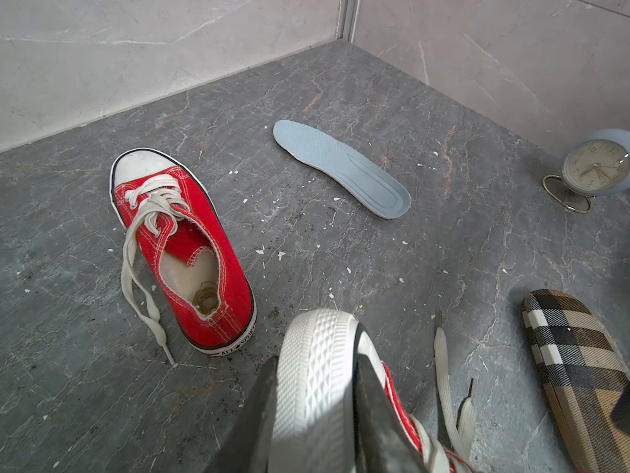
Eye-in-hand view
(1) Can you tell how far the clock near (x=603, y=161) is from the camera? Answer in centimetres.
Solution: 36.7 cm.
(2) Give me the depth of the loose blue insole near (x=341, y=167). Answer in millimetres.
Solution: 387 mm.
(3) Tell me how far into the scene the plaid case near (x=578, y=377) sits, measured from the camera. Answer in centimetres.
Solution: 23.4 cm.
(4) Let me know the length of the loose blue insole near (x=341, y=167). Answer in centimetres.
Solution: 24.0 cm.
